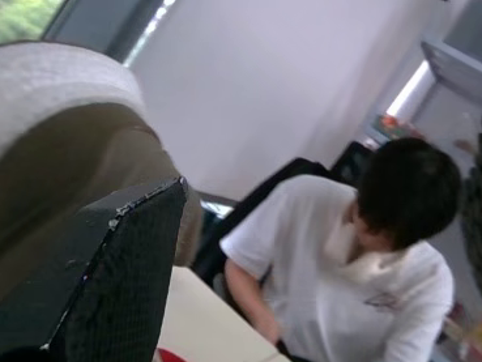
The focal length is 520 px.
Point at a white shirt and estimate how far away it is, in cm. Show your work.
Location: (363, 318)
Edge pixels: (248, 216), (431, 351)
Size in pixels = √((431 - 248)² + (351 - 216)²) = 227 px
Physical size ≈ 47.6 cm
Distance = focal length · physical size / size in pixels = 520 · 47.6 / 227 = 109.0 cm
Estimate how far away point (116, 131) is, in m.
0.18
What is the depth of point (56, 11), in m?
1.19
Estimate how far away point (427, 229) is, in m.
0.94
